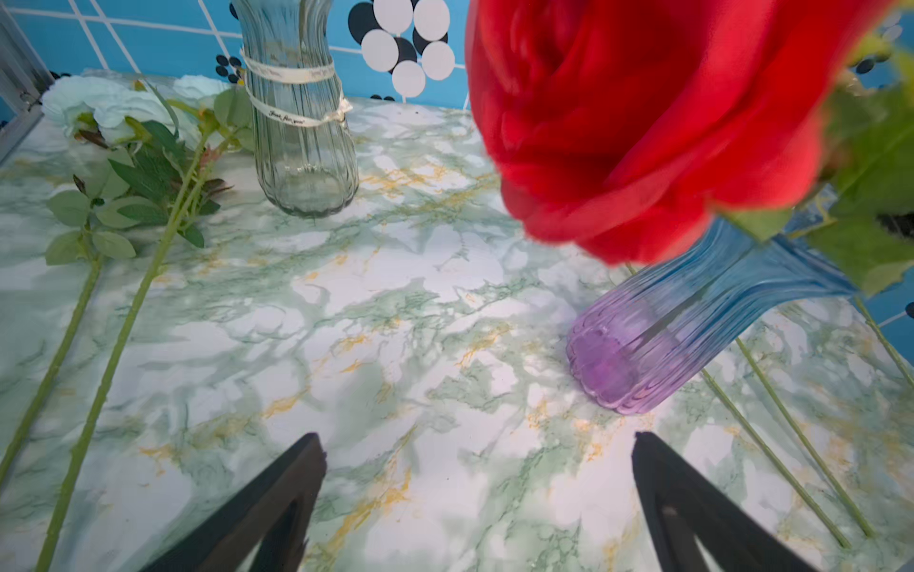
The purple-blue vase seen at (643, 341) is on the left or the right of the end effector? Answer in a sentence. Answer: The lateral correction needed for the purple-blue vase seen at (643, 341) is to the right.
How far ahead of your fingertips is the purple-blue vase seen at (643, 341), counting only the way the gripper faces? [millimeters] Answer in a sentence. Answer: The purple-blue vase seen at (643, 341) lies ahead of the gripper tips, along the gripper axis, by 151 millimeters.
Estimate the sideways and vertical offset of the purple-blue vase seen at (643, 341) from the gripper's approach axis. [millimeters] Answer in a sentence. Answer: The in-plane displacement from the gripper axis to the purple-blue vase seen at (643, 341) amounts to 144 millimeters to the right and 84 millimeters down.
